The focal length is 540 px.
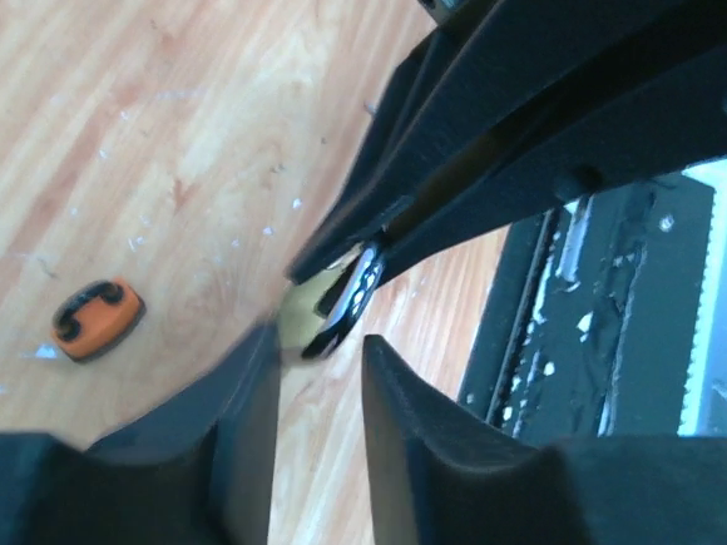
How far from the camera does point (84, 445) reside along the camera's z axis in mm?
268

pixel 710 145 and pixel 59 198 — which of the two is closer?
pixel 710 145

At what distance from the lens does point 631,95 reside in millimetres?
97

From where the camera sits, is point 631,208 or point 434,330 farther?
point 631,208

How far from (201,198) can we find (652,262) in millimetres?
314

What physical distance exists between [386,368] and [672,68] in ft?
0.235

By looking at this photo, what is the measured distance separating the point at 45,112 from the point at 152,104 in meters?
0.062

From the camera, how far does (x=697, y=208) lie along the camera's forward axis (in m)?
0.425

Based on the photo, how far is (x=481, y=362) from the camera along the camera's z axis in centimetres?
34.8

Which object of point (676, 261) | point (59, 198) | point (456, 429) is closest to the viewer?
point (456, 429)

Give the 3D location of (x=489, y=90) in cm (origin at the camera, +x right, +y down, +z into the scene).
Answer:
(2.4, -3.6, 10.8)

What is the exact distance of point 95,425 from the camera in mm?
272

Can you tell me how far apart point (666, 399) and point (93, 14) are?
0.450 meters

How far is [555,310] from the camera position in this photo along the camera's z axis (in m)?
0.370

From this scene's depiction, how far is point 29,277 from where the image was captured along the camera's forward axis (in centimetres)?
28.1

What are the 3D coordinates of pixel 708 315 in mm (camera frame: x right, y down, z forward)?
(243, 30, 401)

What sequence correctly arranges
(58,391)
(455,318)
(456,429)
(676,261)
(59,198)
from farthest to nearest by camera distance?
1. (676,261)
2. (455,318)
3. (59,198)
4. (58,391)
5. (456,429)

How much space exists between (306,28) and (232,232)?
0.532ft

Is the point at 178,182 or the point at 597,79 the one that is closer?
the point at 597,79

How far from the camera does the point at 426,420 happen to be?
0.085 meters

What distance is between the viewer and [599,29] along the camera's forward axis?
3.61 inches

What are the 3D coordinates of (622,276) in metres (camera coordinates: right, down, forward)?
(0.178, 0.003, 0.390)

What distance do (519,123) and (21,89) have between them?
1.039ft
